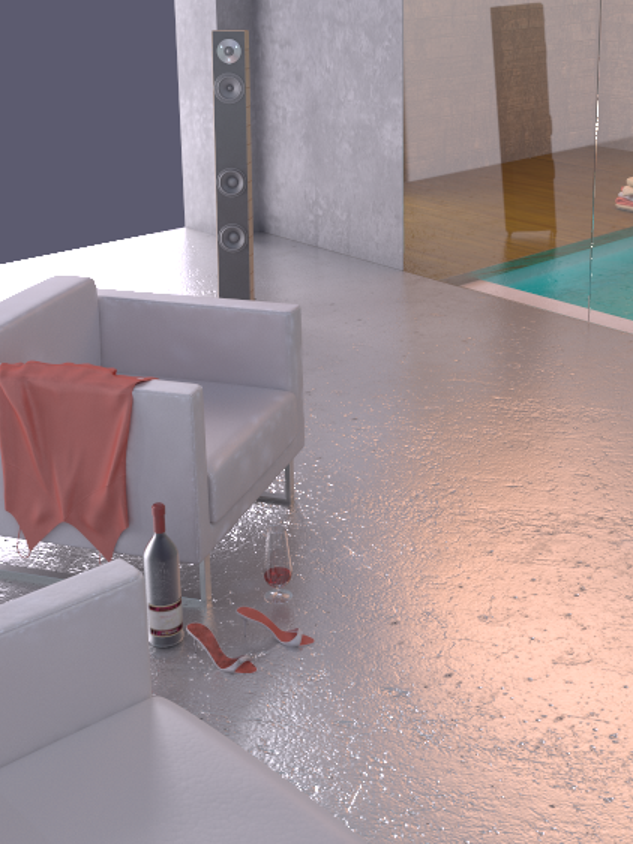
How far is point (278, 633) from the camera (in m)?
3.885
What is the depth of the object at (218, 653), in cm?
379.9
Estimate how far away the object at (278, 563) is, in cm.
413.7
